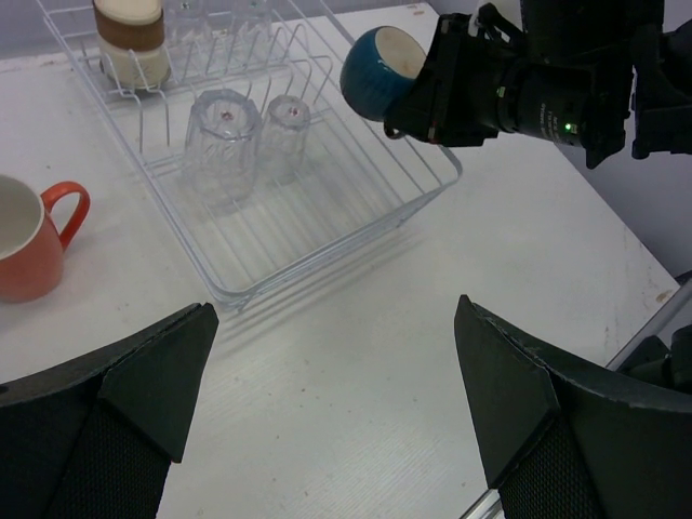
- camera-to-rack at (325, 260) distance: 499 millimeters
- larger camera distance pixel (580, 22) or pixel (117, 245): pixel (117, 245)
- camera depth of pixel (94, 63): 523 millimeters
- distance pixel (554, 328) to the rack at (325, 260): 318 millimeters
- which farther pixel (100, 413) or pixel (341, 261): pixel (341, 261)
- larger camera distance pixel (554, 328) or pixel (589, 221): pixel (589, 221)
